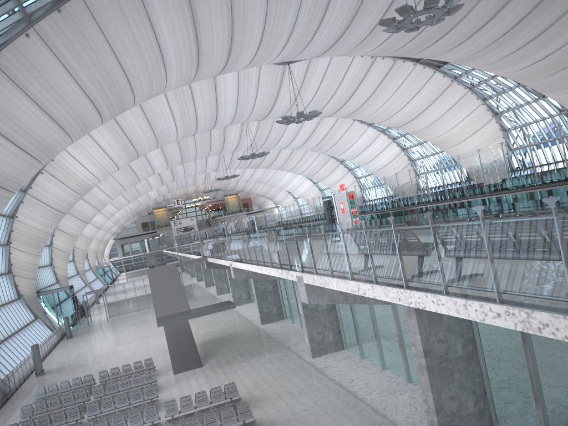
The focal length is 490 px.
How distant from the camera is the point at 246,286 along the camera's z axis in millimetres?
41665

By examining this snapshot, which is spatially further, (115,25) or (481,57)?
(481,57)

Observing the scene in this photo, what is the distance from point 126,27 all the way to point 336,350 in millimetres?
17796

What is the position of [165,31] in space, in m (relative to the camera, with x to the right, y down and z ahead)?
(-5.85, -8.95, 24.31)

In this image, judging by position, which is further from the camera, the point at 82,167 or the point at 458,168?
the point at 82,167

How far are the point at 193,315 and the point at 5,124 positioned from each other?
12326 mm

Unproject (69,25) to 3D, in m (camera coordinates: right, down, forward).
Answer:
(-9.26, -8.07, 21.20)

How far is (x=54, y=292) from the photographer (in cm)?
4624

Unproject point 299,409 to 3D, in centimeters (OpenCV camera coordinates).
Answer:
(53, 654, 1636)

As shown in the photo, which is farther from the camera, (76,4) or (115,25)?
(115,25)

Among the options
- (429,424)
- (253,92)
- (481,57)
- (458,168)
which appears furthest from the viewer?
(253,92)

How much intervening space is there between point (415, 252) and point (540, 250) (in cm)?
218

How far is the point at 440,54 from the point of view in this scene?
36.9 meters

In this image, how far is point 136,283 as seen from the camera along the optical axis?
48311 millimetres

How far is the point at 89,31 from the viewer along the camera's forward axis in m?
22.0

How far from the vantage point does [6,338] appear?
32751mm

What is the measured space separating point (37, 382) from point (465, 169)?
2587 centimetres

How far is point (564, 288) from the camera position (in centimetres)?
434

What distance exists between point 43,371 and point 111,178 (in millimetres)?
31970

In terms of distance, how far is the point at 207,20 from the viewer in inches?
984

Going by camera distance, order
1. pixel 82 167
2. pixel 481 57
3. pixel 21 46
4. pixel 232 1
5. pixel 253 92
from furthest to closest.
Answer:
pixel 253 92 → pixel 82 167 → pixel 481 57 → pixel 232 1 → pixel 21 46

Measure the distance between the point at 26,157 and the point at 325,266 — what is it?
68.5ft

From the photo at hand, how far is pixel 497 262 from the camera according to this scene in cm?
511
